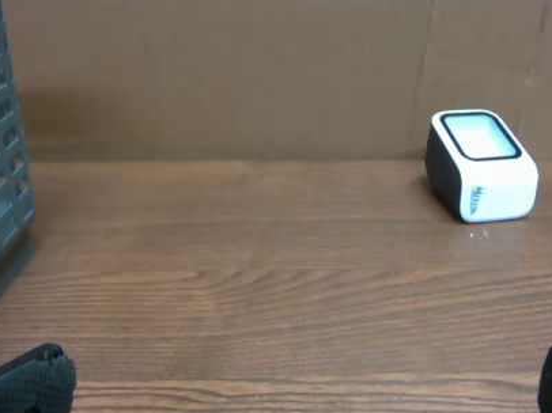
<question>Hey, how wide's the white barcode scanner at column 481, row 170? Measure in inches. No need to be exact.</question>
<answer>5</answer>
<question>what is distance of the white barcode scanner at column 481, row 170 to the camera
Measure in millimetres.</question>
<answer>457</answer>
